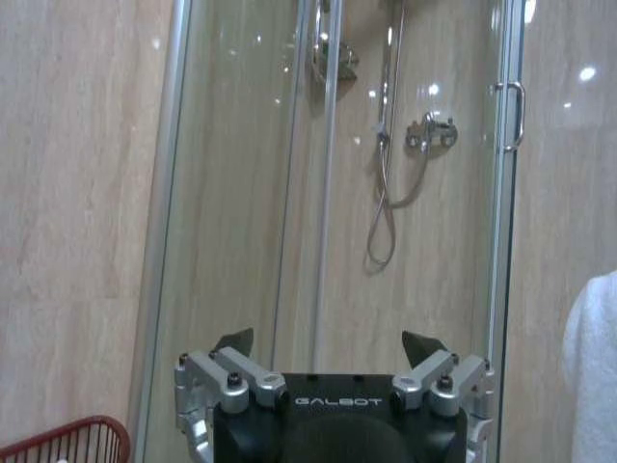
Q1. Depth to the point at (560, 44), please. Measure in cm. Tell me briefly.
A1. Along the camera's viewing axis, the point at (560, 44) is 115.4 cm out.

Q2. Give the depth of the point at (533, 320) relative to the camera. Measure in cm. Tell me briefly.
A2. The point at (533, 320) sits 108.6 cm from the camera.

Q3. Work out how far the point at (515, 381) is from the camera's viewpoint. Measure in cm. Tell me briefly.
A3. The camera is separated from the point at (515, 381) by 108.3 cm.

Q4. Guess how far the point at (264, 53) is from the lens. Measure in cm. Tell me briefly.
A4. The point at (264, 53) is at a depth of 72.3 cm.

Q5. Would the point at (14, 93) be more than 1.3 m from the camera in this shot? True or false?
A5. False.

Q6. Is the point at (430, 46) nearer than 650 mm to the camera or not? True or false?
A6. False.

